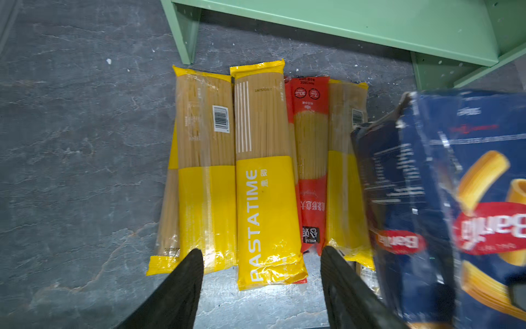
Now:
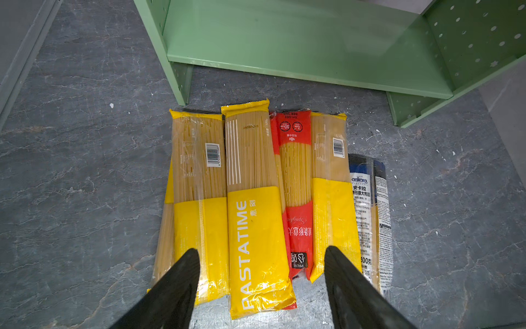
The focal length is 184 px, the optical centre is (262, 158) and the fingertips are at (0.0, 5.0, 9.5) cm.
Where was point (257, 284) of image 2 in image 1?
[267, 257]
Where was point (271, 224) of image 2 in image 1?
[283, 196]
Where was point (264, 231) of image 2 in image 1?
[275, 203]
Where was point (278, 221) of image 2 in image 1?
[291, 193]
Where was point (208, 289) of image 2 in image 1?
[215, 259]
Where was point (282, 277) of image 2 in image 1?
[293, 251]
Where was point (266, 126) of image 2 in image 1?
[280, 90]
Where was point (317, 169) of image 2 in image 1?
[333, 141]
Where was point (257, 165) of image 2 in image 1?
[269, 132]
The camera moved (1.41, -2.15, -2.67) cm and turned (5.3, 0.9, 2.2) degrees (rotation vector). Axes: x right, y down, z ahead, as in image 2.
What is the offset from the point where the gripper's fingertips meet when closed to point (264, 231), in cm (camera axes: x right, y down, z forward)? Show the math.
Match in image 1: (275, 203)
Lens distortion: small
Without the rotation = (275, 203) rotated by (-5.3, -0.9, -2.2) degrees = (275, 221)
Shift in x = 275 - 264 = 11 px
Pixels from centre = 275 - 262 = 13 px
Depth = (focal length * move right - pixels from centre * move ahead) / shift = (184 * 1.41 - 13 * (-2.67)) / 11 = (259.44 - (-34.71)) / 11 = 294.15 / 11 = 26.7 cm
Right of the camera ~ 0.3 cm
Down from the camera ~ 10.0 cm
Offset = (right, down, depth) - fingertips = (0.3, 10.0, 26.7) - (0.0, 5.0, 9.5) = (0.3, 5.0, 17.2) cm
Between the fingers? no
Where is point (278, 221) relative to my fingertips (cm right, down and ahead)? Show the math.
Match in image 1: (291, 193)
Lens distortion: small
Without the rotation = (291, 193) rotated by (-5.3, -0.9, -2.2) degrees = (290, 210)
Shift in x = 290 - 278 = 12 px
Pixels from centre = 290 - 262 = 28 px
Depth = (focal length * move right - pixels from centre * move ahead) / shift = (184 * 1.41 - 28 * (-2.67)) / 12 = (259.44 - (-74.76)) / 12 = 334.2 / 12 = 27.8 cm
Right of the camera ~ 2.5 cm
Down from the camera ~ 9.0 cm
Offset = (right, down, depth) - fingertips = (2.5, 9.0, 27.8) - (0.0, 5.0, 9.5) = (2.5, 4.0, 18.3) cm
Between the fingers? no
